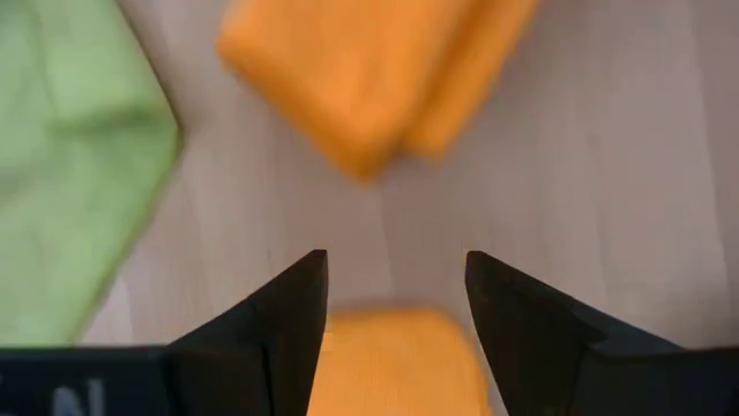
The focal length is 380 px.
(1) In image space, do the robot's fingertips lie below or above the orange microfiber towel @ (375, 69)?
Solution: Below
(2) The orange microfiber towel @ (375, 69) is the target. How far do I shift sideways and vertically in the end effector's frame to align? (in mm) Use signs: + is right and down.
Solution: [-9, -55]
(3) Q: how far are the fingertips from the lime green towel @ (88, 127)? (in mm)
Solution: 178
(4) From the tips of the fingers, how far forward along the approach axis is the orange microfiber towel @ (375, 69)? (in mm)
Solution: 52
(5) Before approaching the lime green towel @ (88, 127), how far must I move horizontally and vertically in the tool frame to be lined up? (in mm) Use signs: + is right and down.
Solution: [-151, -29]
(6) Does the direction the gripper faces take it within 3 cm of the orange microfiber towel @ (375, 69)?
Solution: Nope
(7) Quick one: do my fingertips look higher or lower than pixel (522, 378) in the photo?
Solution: Higher
